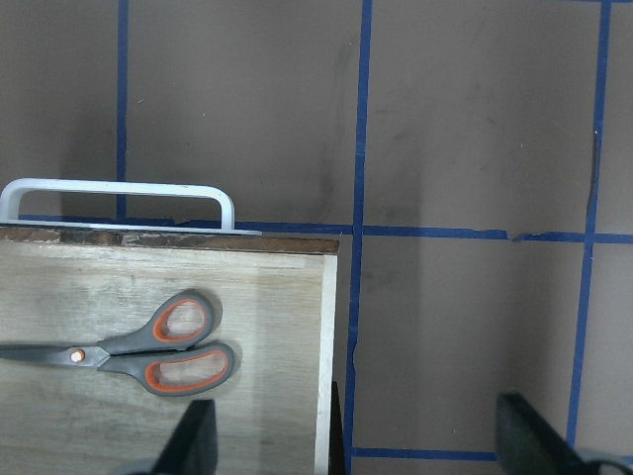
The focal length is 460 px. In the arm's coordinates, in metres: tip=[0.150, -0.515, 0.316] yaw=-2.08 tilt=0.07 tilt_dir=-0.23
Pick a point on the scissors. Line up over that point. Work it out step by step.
Scissors: at (149, 357)
Where the gripper would land: (337, 284)
Gap right in the picture: about -0.149 m
Gap up in the picture: about -0.039 m
Picture right, in the arm's axes = (cos(yaw), sin(yaw)) = (cos(-2.08), sin(-2.08)) = (-0.487, -0.873)
Picture up, in the arm's axes = (-sin(yaw), cos(yaw)) = (0.873, -0.487)
Move = gap right * picture right + gap up * picture up = -0.149 * (-0.487, -0.873) + (-0.039) * (0.873, -0.487) = (0.039, 0.149) m
Target = tip + move = (0.150, -0.515) + (0.039, 0.149) = (0.189, -0.366) m
Distance to move = sqrt(0.039^2 + 0.149^2) = 0.154 m
Lined up to begin with (within 0.02 m)? 0.154 >= 0.02, so no
